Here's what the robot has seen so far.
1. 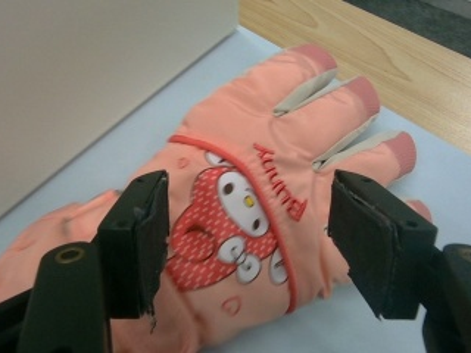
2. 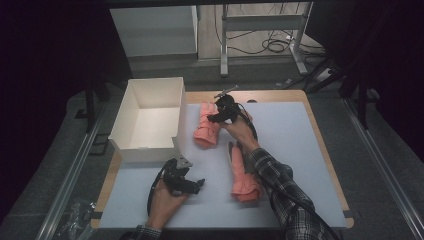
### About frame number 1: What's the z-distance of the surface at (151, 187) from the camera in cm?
9 cm

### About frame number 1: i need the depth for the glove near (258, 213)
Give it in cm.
13 cm

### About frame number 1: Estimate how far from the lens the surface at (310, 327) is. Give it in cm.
14 cm

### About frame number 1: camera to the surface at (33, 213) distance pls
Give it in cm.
17 cm

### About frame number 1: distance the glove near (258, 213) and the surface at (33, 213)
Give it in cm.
13 cm

